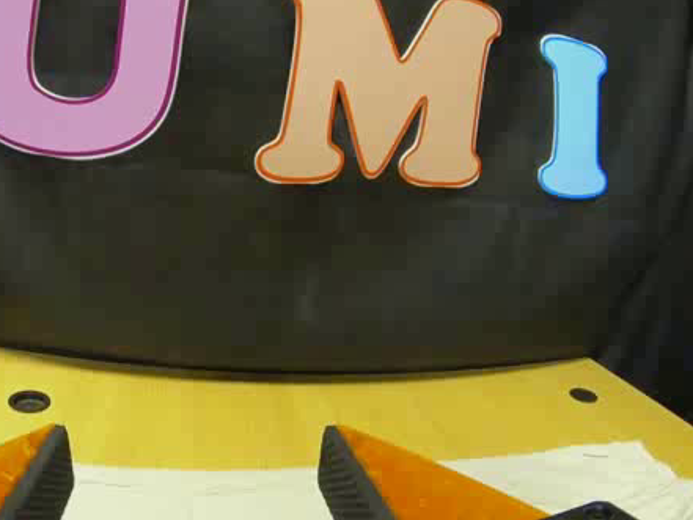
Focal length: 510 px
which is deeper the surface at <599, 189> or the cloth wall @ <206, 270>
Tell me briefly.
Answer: The surface at <599, 189> is farther.
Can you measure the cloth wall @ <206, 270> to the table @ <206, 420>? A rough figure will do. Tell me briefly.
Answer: Straight line: 186 millimetres.
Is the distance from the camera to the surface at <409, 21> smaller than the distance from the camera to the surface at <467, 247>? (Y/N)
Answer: Y
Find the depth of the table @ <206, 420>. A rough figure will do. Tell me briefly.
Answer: I'd estimate 498 millimetres.
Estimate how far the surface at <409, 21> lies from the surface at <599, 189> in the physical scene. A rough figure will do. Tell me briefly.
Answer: roughly 380 millimetres
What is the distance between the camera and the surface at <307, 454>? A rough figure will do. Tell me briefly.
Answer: Roughly 470 millimetres.
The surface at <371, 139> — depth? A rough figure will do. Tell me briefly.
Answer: I'd say 527 millimetres.
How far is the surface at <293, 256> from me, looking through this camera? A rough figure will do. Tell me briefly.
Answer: I'd say 552 millimetres.
